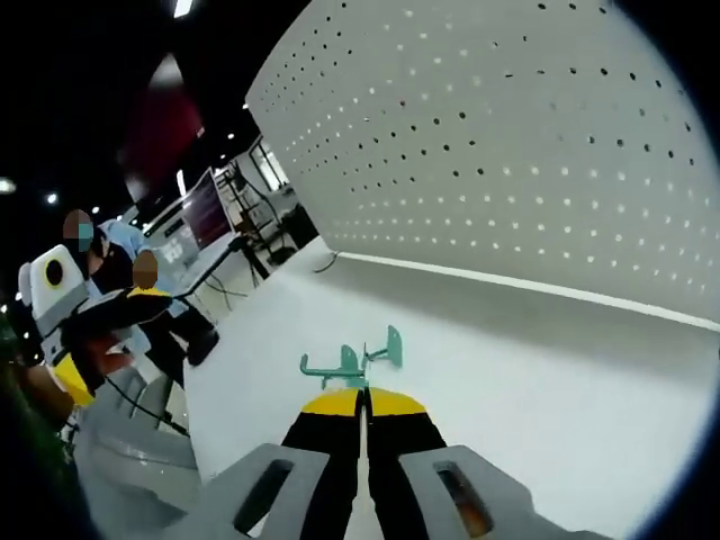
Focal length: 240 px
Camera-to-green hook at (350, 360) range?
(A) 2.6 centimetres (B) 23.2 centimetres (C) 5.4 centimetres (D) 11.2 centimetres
B

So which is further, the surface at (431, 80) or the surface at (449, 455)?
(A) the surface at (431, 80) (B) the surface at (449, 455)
A

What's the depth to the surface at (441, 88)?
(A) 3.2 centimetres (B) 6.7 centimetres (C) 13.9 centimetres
C

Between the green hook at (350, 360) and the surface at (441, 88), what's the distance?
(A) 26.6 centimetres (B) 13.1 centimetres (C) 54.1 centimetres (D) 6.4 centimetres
A

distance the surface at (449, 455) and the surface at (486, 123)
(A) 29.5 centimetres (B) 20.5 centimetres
B

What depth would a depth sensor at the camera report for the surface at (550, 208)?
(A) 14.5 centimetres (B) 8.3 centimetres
A

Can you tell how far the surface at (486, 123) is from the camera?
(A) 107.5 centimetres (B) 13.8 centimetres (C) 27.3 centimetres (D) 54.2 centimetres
B

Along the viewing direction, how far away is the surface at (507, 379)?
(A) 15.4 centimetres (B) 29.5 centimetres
A

